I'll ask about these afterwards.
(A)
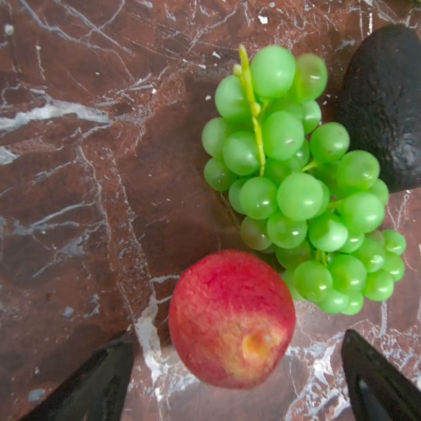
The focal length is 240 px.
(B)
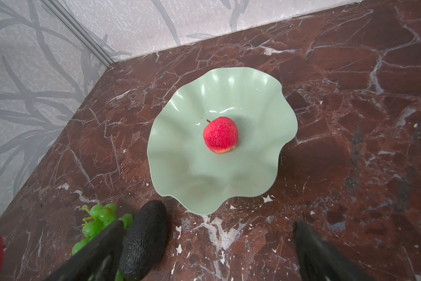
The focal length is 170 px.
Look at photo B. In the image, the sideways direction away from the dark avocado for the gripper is right.
